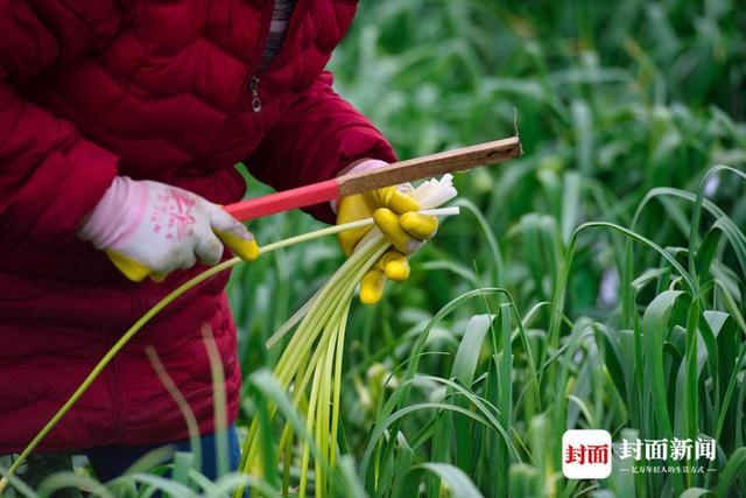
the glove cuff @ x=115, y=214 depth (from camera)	192.2cm
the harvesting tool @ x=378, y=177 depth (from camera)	203.2cm
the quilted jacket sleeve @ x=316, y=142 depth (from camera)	222.9cm
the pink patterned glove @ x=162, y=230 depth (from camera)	193.0cm
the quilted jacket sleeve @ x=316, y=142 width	14.7cm
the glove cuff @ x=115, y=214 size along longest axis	7.9cm
